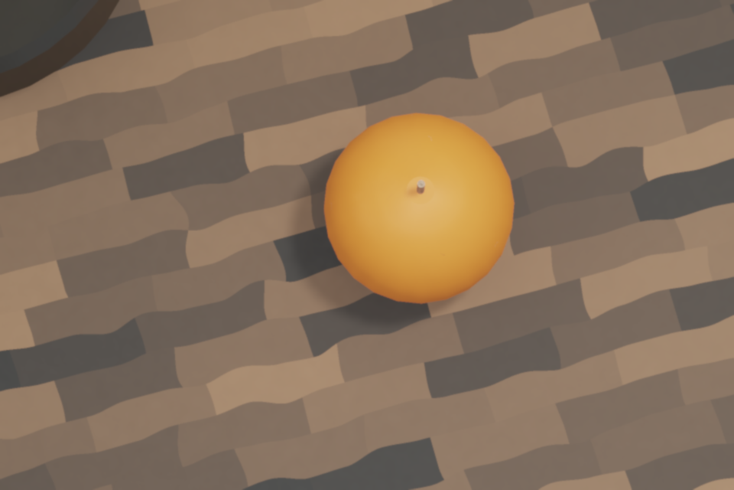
The range from the camera to the spot at pixel column 368, row 249 is 32 in.
The estimated depth of the spot at pixel column 108, row 3 from the camera is 33 in.
In this image, the depth of the spot at pixel column 434, row 287 is roughly 32 in.
The camera sees the spot at pixel column 389, row 292 at a depth of 32 in.
The spot at pixel column 108, row 3 and the spot at pixel column 368, row 249 sit about 5 in from each other.
The camera sees the spot at pixel column 712, row 63 at a depth of 34 in.
From the lens, the spot at pixel column 303, row 60 is about 34 in away.
The depth of the spot at pixel column 76, row 65 is 34 in.
